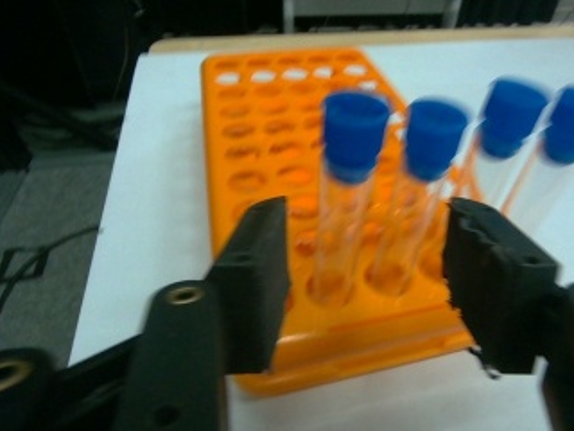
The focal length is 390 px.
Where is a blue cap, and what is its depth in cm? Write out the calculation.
Location: (438, 121)
Opposite edges: (429, 179), (440, 101)
Apparent size = sqrt((440 - 429)^2 + (179 - 101)^2) = 79 px
True size: about 2.1 cm
Distance from the camera = focal length * true size / apparent size = 390 * 2.1 / 79 = 10.4 cm
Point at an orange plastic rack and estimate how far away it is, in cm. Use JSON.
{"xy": [266, 88], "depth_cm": 25.3}
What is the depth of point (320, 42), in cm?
48.4
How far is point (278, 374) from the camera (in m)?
0.139
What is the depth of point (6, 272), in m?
0.920
